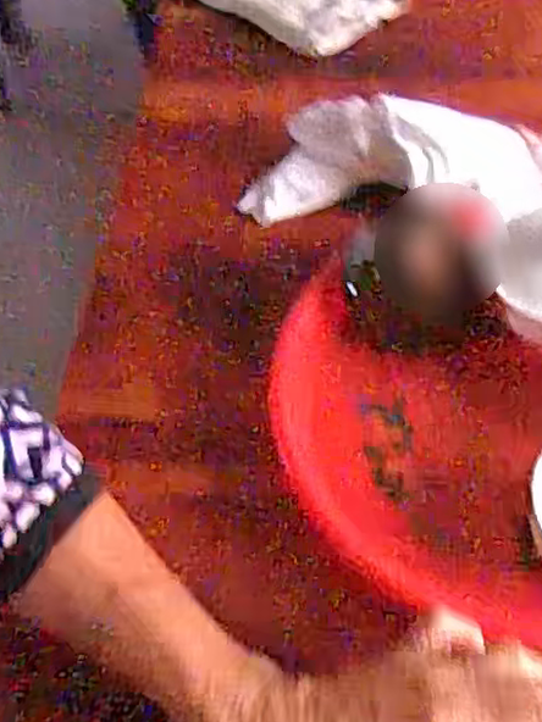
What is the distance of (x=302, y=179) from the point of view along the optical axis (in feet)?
1.794

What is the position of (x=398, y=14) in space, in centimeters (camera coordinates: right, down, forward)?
(10.9, -29.7, 65.5)

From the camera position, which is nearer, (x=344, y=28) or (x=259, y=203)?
(x=259, y=203)

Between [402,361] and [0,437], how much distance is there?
23.8 centimetres

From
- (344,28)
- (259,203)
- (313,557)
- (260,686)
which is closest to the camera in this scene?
(260,686)

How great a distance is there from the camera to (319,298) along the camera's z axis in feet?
1.638

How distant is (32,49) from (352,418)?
1.073 m

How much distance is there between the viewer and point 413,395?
1.527 ft

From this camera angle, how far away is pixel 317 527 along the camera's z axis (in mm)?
455

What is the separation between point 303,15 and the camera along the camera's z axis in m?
0.641

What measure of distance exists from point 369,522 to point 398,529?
16 millimetres

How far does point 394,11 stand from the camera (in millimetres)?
654

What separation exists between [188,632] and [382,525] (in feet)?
0.516

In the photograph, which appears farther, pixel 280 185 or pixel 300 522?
pixel 280 185

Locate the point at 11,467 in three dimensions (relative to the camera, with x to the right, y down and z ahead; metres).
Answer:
(-0.106, 0.043, 0.334)

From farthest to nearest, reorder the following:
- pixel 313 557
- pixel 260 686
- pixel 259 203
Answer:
pixel 259 203 → pixel 313 557 → pixel 260 686

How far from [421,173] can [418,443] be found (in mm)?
183

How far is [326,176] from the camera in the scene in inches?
21.52

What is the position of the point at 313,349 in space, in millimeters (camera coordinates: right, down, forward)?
(26, -8, 490)

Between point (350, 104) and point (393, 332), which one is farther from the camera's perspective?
point (350, 104)

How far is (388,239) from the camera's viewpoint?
508mm

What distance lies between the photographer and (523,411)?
0.444 meters
